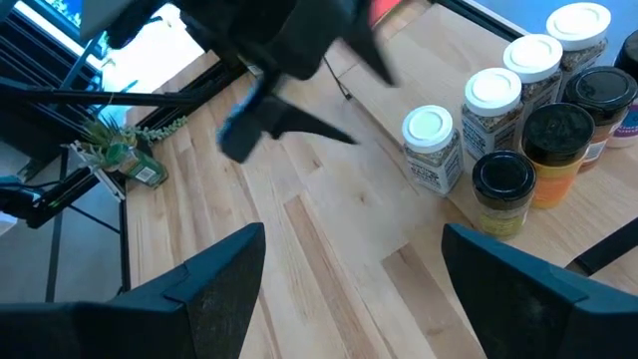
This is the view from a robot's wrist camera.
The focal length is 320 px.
When you look at this photo, can you tell me which of the two, the white-lidded jar at <431, 149> or the point at <286, 257>, is positioned farther away from the camera that took it?
A) the point at <286, 257>
B) the white-lidded jar at <431, 149>
-> A
distance from camera to the point at <347, 198>?
A) 50 mm
B) 221 mm
C) 467 mm
D) 105 mm
-> C
In this picture, how far from the camera is the point at <409, 265>?
A) 116 mm
B) 213 mm
C) 391 mm
D) 719 mm
-> C
For this image, is the camera closer to the point at <26, 340> or not, when compared with the point at <386, 299>?
A) Yes
B) No
-> A
How much distance lies between the point at <347, 198> and the white-lidded jar at <431, 149>, point to point?
A) 198 mm
B) 121 mm
C) 74 mm
-> A
